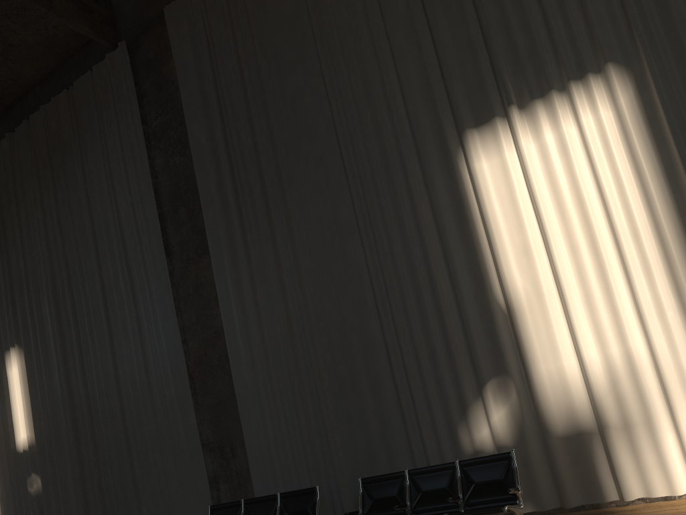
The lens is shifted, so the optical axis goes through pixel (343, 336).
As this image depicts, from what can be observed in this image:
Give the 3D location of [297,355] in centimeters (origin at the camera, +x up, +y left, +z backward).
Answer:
(-25, 63, -810)

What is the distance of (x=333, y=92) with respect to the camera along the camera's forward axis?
25.7 ft

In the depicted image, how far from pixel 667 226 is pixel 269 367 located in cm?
514

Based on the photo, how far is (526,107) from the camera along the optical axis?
6580mm

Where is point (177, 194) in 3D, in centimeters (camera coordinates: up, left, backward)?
(232, 269, -958)

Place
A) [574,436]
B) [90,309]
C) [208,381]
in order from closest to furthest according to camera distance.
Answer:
[574,436]
[208,381]
[90,309]

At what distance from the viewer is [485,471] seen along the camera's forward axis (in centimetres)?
590

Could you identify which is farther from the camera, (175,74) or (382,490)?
(175,74)

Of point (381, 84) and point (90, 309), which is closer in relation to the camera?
point (381, 84)

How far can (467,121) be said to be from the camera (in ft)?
22.5

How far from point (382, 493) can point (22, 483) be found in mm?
8250

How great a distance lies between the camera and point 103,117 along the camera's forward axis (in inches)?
409

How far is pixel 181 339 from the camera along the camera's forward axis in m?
9.46

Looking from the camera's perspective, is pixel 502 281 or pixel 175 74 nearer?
pixel 502 281

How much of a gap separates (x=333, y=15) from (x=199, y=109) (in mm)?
2553

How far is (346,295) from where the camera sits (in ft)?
25.2

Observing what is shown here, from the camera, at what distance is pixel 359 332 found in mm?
7591

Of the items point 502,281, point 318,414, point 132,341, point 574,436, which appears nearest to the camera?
point 574,436

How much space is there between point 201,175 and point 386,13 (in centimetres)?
357

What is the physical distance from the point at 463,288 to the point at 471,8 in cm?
330

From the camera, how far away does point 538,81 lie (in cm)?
649

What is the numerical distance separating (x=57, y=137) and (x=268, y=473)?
7607mm

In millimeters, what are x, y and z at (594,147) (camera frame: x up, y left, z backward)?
(1977, -2629, -6153)
